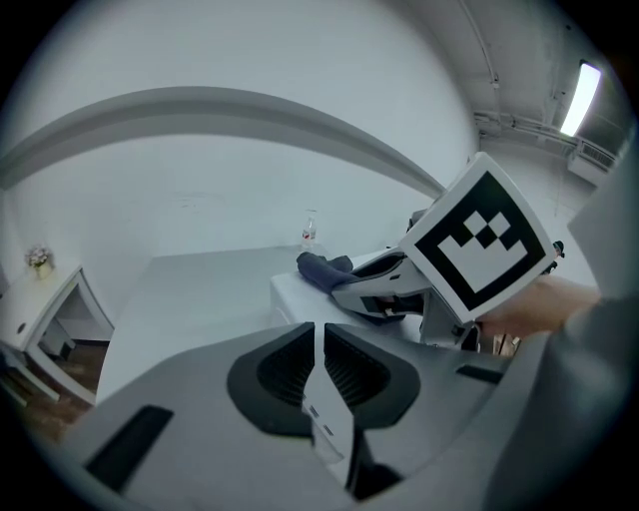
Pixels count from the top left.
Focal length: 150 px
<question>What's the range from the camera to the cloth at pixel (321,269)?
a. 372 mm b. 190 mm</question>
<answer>b</answer>
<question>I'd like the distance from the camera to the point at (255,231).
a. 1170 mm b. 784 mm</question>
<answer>b</answer>
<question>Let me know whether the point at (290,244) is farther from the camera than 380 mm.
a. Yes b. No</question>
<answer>a</answer>
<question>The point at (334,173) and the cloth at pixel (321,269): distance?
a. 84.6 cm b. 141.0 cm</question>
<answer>a</answer>
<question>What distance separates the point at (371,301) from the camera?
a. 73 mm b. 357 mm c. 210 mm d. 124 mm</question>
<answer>d</answer>
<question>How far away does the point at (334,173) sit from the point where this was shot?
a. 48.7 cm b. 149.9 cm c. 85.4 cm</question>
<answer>c</answer>
